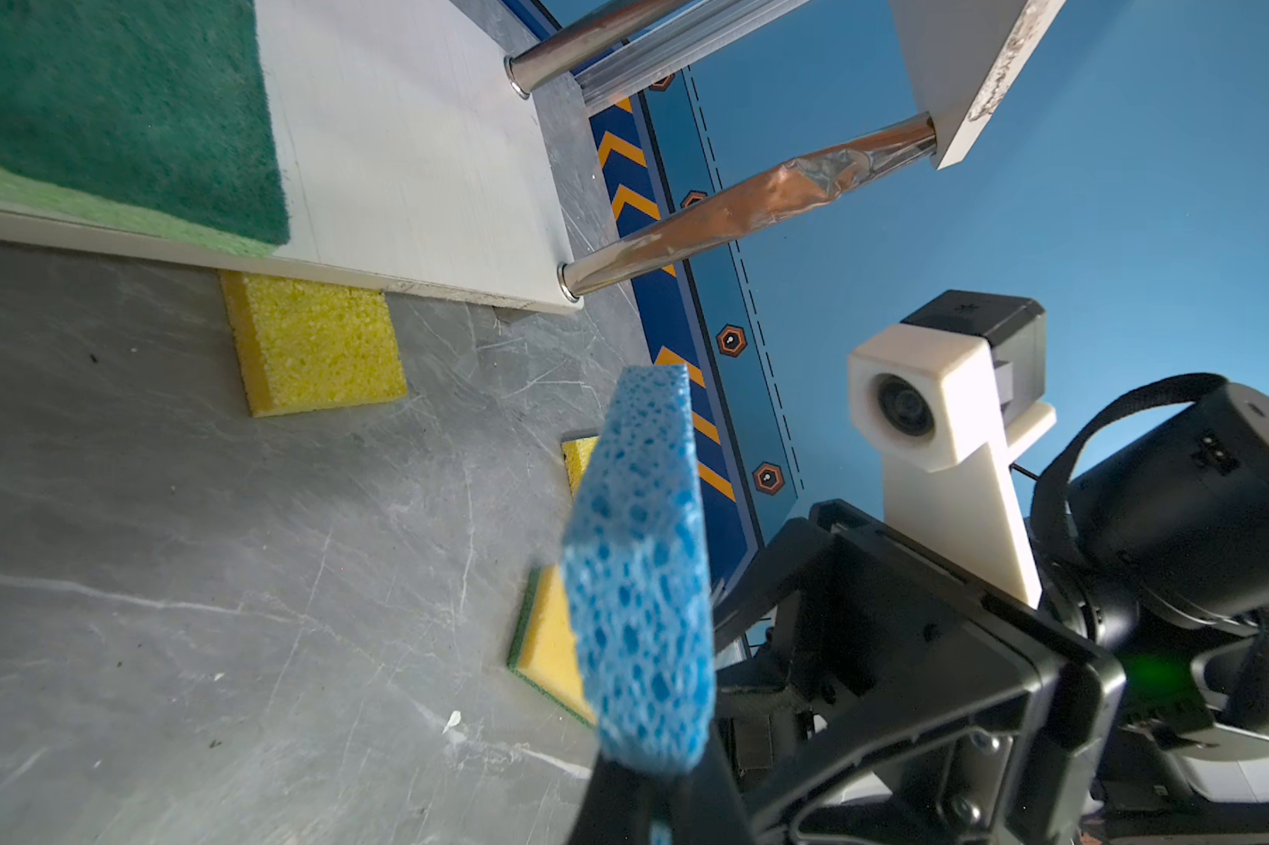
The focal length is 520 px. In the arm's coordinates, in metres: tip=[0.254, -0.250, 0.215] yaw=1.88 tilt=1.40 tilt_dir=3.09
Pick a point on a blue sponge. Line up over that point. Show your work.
Blue sponge: pixel (655, 732)
Going straight down, the gripper lands at: (56, 765)
Error right in the picture ≈ -0.027 m, after correcting for the viewing angle (in raw pixels, the point is right of the landing spot)
Error up in the picture ≈ -0.011 m, after correcting for the viewing angle (in raw pixels, the point is above the landing spot)
Picture right, in the arm's axes = (cos(yaw), sin(yaw)) = (cos(1.88), sin(1.88)) = (-0.304, 0.953)
Picture up, in the arm's axes = (-sin(yaw), cos(yaw)) = (-0.953, -0.304)
Move = error right * picture right + error up * picture up = -0.027 * (-0.304, 0.953) + (-0.011) * (-0.953, -0.304) = (0.019, -0.022) m
Target = tip + move = (0.254, -0.250) + (0.019, -0.022) = (0.273, -0.272) m
Length of the move = sqrt(0.019^2 + (-0.022)^2) = 0.029 m
Lined up already (within 0.02 m)? 0.029 >= 0.02, so no
